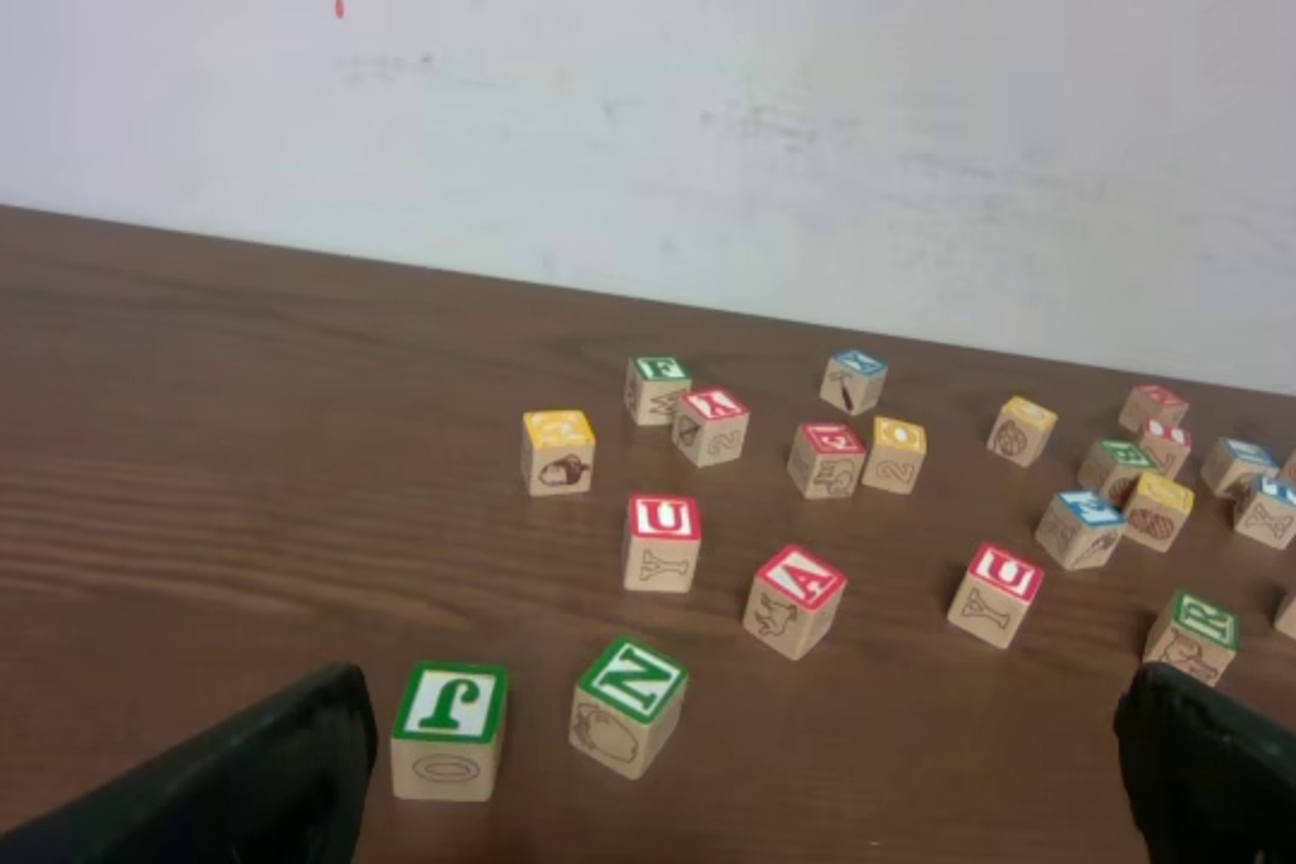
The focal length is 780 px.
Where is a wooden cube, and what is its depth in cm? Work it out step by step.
Location: (795, 586)
Endpoints: (766, 644), (820, 559)
Size in the image = sqrt((820 - 766)^2 + (644 - 559)^2) = 101 px
Real size: about 4.2 cm
Distance from the camera = focal length * real size / size in the image = 780 * 4.2 / 101 = 32.4 cm
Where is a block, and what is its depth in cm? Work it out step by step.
Location: (450, 723)
Endpoints: (442, 799), (453, 663)
Size in the image = sqrt((453 - 442)^2 + (799 - 663)^2) = 136 px
Real size: about 4.1 cm
Distance from the camera = focal length * real size / size in the image = 780 * 4.1 / 136 = 23.5 cm
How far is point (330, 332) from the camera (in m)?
0.474
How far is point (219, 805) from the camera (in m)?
0.068
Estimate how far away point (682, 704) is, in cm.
29.5
